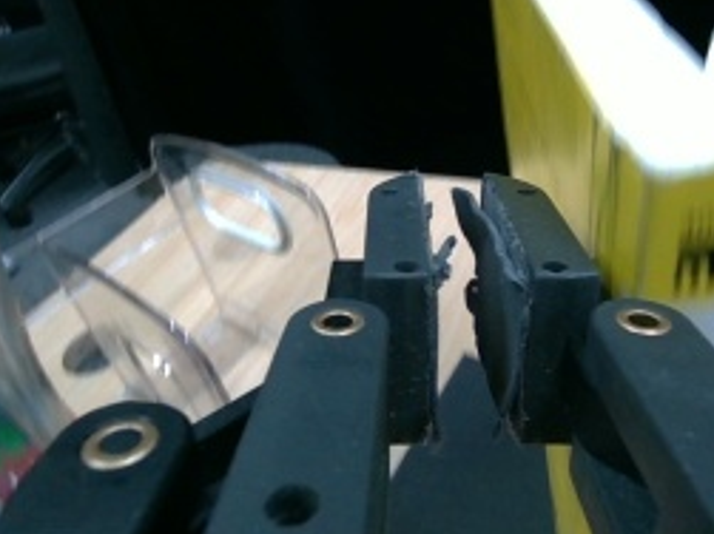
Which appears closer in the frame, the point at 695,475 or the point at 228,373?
the point at 695,475

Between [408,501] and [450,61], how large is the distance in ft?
3.410

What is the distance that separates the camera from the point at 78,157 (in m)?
2.077

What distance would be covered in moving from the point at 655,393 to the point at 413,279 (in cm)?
3.5

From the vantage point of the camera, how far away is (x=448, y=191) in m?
0.525

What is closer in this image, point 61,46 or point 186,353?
point 186,353

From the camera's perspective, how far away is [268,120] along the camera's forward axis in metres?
1.550

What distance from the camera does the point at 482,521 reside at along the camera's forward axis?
0.914 feet

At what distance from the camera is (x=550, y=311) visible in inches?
3.33

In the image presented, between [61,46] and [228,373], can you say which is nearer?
[228,373]

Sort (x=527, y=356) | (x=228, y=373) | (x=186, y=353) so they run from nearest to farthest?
1. (x=527, y=356)
2. (x=186, y=353)
3. (x=228, y=373)

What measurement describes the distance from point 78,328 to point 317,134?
1.080 m

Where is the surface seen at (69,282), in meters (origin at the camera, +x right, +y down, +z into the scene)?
(-0.147, 0.008, 0.329)

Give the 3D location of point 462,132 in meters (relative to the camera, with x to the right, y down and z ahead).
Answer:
(0.224, -0.285, 1.274)

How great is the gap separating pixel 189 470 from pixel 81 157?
221.8 centimetres

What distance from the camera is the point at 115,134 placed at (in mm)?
1457

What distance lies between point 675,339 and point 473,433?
0.845ft

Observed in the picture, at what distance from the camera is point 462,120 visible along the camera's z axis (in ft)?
4.122

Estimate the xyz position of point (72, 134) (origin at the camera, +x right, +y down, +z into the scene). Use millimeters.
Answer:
(-892, -420, 2002)

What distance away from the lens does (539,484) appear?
0.287m

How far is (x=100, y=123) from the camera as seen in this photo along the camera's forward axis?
1441mm

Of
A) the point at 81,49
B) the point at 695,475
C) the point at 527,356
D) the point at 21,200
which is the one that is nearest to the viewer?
the point at 695,475

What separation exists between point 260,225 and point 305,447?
277 millimetres
